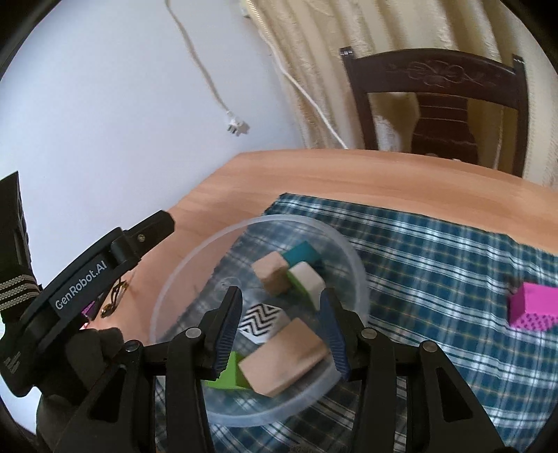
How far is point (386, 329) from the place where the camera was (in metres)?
0.145

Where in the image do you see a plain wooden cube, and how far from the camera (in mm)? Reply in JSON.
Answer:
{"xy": [274, 275], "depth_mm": 190}

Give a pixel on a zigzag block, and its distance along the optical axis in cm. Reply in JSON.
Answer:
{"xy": [262, 319], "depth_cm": 16.0}

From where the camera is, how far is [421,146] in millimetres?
341

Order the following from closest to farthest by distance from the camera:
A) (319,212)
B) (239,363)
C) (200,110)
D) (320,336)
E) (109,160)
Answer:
(239,363)
(320,336)
(319,212)
(109,160)
(200,110)

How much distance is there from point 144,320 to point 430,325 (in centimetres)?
34.2

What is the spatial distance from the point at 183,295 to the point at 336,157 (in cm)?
35.1

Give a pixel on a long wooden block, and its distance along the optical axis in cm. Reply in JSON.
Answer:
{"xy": [282, 359], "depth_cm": 13.1}

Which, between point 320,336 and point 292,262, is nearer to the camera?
point 320,336

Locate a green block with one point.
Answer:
(227, 373)

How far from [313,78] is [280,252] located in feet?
1.874

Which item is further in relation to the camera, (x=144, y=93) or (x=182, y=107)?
(x=182, y=107)

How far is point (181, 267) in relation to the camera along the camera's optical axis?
0.246 meters

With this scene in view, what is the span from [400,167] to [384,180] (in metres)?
0.049

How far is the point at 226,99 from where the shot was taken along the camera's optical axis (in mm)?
555

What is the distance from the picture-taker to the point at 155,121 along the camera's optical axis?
1.429 ft

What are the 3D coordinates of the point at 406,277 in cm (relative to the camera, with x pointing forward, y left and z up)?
(17.0, -11.5, -3.8)

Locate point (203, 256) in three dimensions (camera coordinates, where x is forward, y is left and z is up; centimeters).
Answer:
(26.3, 9.8, -2.7)

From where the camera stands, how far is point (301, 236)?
0.822 feet

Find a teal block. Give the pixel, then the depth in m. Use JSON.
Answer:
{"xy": [301, 252], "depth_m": 0.198}

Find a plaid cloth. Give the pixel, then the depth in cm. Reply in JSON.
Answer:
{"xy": [435, 261], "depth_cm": 16.6}

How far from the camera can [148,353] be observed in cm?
6.4

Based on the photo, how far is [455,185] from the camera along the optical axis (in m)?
0.222
